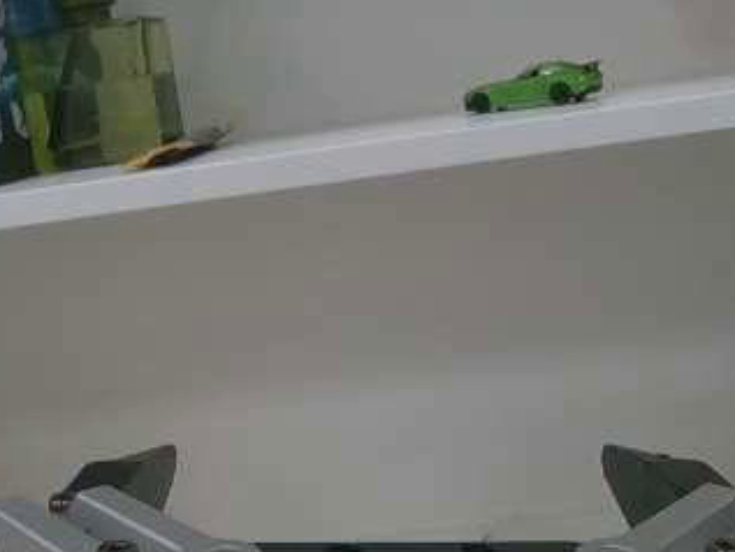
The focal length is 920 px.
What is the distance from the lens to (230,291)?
2.381 feet

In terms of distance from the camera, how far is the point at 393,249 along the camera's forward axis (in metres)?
0.715

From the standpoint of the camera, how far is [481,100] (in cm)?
54.6

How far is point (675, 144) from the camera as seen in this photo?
69.2 centimetres

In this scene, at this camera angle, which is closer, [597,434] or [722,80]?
[722,80]

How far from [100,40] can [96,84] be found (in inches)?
1.09

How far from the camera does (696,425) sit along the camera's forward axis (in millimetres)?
742

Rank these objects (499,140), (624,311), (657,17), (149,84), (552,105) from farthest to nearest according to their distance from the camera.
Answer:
(624,311)
(657,17)
(149,84)
(552,105)
(499,140)

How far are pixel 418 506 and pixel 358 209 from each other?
25.4 centimetres

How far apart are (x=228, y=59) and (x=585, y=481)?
442 millimetres

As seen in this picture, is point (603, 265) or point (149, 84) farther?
point (603, 265)

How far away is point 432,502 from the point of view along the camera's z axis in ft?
2.500

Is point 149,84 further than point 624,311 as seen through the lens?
No

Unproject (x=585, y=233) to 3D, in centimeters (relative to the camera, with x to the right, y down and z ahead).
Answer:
(16.8, -3.4, 70.9)

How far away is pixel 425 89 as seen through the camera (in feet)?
2.255

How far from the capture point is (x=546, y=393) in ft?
2.424

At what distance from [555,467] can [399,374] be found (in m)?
0.149

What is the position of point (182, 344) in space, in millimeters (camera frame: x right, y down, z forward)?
(-150, 55, 737)

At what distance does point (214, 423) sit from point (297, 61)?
11.81 inches

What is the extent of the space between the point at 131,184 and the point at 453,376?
355mm

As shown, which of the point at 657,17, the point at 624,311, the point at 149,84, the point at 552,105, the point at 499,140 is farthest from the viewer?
the point at 624,311

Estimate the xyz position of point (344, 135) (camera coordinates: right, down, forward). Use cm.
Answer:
(-1.4, -8.3, 53.4)

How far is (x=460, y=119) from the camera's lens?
0.525 meters
